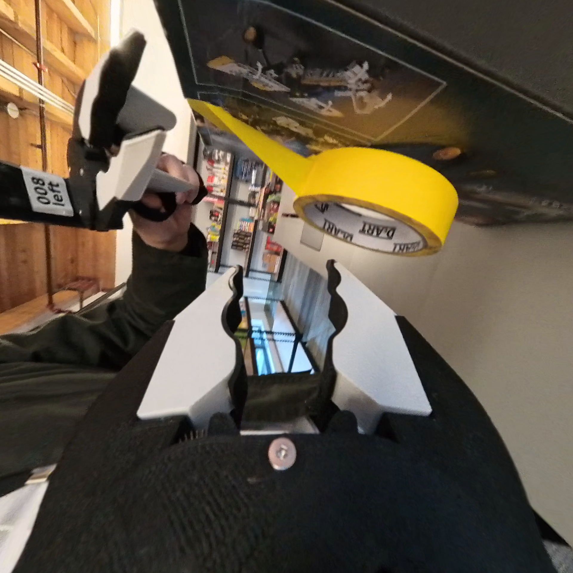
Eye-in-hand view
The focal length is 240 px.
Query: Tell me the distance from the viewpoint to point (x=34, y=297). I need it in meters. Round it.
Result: Roughly 3.29 meters
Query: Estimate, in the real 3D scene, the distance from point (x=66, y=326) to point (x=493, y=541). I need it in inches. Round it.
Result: Roughly 20 inches
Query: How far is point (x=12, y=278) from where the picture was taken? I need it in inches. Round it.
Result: Roughly 115 inches
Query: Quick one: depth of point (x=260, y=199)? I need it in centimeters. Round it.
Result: Roughly 213 centimeters
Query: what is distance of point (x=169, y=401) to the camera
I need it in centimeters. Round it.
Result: Roughly 6 centimeters
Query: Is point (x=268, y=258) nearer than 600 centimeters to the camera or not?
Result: Yes
